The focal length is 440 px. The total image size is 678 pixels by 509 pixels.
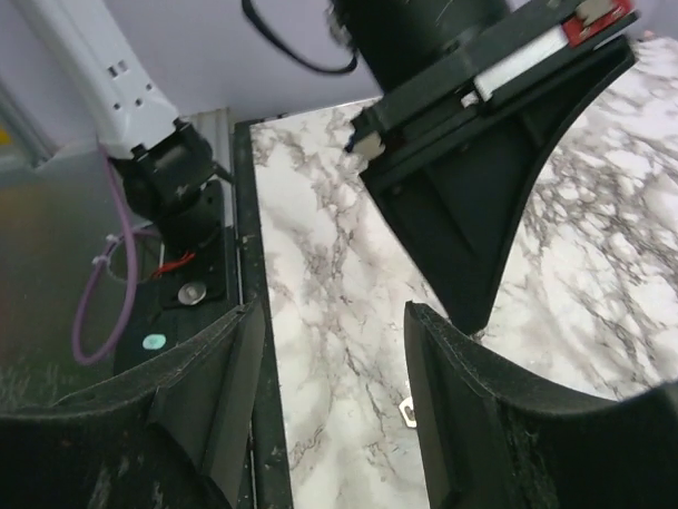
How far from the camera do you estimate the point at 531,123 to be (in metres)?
0.153

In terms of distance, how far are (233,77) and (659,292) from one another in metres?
0.629

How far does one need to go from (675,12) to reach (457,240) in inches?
32.76

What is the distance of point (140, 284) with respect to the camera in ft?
1.599

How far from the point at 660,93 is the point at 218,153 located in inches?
25.19

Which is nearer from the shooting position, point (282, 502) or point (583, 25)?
point (583, 25)

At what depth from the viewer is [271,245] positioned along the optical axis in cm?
50.6

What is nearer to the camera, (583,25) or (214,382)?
(214,382)

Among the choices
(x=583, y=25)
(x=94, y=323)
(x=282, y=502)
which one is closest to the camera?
(x=583, y=25)

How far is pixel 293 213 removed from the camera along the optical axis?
538 millimetres

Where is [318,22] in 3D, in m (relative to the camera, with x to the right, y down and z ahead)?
(-0.030, -0.345, 0.649)

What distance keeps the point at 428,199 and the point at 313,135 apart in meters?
0.498

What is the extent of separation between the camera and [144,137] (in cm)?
38.8

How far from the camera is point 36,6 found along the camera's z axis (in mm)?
321

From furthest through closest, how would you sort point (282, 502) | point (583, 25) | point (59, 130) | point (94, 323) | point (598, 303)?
point (59, 130) > point (94, 323) > point (598, 303) > point (282, 502) > point (583, 25)

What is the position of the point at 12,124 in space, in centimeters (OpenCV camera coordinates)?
(-47.6, -19.0, 64.2)

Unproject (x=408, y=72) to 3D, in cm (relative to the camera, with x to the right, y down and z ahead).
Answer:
(2.5, -6.5, 15.6)

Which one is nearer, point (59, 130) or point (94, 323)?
point (94, 323)

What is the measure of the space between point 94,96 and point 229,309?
0.745 ft

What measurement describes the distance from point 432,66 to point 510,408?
11.5 cm

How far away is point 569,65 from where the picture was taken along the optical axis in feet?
0.452

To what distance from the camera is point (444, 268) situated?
0.598 feet

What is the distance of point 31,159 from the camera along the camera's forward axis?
68.0 centimetres
